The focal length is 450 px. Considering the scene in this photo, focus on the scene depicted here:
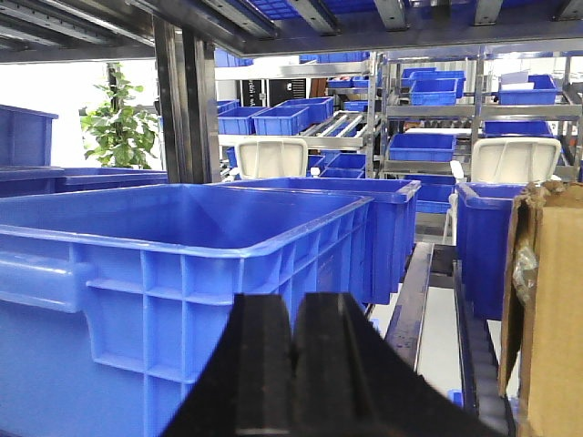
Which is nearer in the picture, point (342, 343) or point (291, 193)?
point (342, 343)

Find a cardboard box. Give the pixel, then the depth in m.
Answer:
(547, 309), 0.299 m

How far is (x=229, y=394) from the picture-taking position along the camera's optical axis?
79mm

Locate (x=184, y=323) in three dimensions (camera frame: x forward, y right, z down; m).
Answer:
(0.253, -0.059, 0.067)

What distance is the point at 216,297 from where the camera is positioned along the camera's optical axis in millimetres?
252

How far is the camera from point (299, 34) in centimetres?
100.5

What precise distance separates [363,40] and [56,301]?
33.76 inches

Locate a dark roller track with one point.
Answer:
(414, 290)

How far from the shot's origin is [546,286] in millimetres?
300

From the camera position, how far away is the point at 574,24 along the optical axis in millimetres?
856

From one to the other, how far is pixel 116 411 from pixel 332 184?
33.63 inches

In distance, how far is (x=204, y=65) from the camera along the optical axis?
94.1 cm

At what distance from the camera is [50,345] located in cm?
29.8

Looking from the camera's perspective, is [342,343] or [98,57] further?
[98,57]

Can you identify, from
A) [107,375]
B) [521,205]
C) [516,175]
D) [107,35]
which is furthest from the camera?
[516,175]

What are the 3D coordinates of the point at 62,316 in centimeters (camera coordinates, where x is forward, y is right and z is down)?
(29.0, -14.5, 7.2)

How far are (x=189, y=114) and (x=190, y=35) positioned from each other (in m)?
0.153

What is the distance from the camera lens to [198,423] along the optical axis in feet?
0.234

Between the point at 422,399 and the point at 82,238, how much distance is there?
240 mm

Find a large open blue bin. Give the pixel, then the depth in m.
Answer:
(182, 238), 0.716 m
